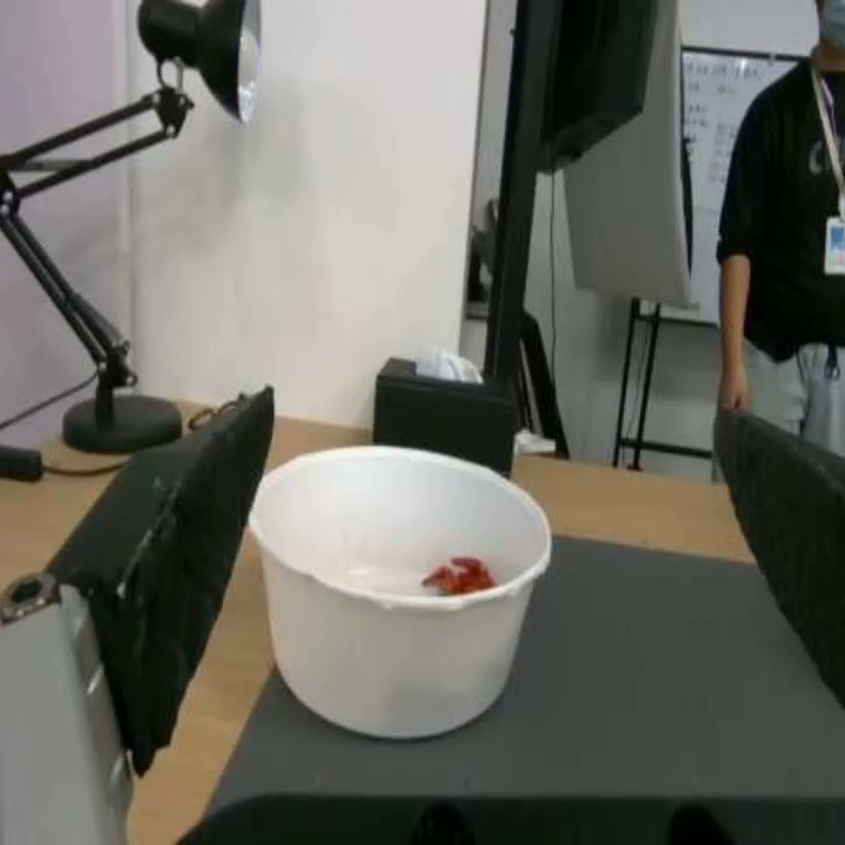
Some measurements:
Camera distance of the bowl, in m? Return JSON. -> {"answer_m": 0.366}
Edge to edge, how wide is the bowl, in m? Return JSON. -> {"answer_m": 0.186}
